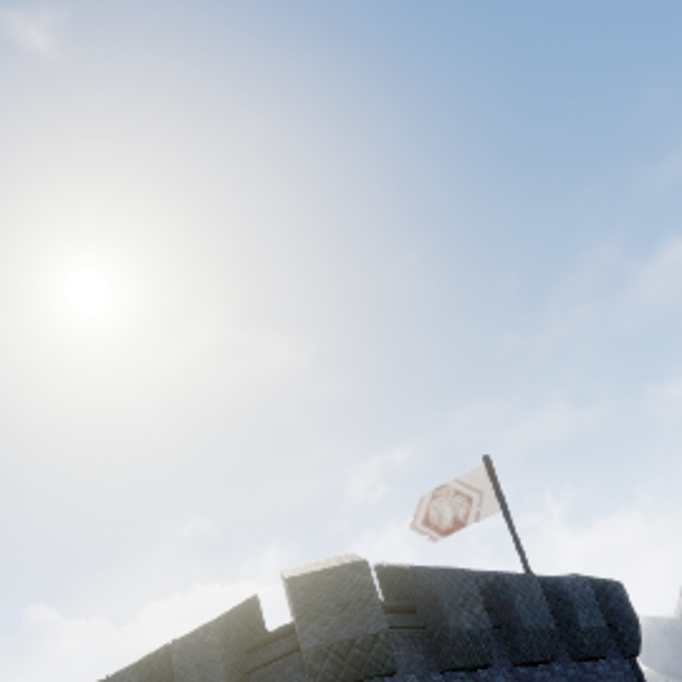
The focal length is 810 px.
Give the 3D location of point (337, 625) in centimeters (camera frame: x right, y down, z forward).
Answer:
(-7, 456, 1208)

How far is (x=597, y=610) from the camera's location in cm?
1810

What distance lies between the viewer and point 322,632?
12003 mm

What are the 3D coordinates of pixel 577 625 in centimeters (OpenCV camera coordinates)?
(510, 637, 1713)

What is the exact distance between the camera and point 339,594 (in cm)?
1235

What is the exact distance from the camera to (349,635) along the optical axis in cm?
1200

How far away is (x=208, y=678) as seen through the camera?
515 inches

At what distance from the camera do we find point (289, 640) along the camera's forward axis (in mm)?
12843

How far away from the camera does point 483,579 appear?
16.1 m

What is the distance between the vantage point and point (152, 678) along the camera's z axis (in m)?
14.6

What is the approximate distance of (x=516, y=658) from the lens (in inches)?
599

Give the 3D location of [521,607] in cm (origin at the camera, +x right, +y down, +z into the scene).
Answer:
(355, 546, 1561)
